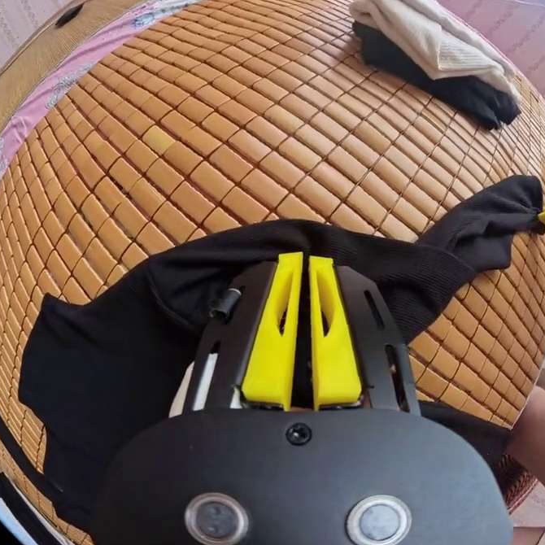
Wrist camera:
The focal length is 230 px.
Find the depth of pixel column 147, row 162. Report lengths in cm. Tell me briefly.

The camera is 21.1 centimetres from pixel column 147, row 162.

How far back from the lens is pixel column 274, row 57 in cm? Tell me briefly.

About 22.3 centimetres from the camera.

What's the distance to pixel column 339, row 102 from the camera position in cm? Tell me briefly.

Roughly 21.8 centimetres from the viewpoint.

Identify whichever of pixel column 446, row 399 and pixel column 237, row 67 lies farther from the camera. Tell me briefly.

Pixel column 237, row 67 lies farther out.

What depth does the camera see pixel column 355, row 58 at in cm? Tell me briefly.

About 22.5 centimetres.

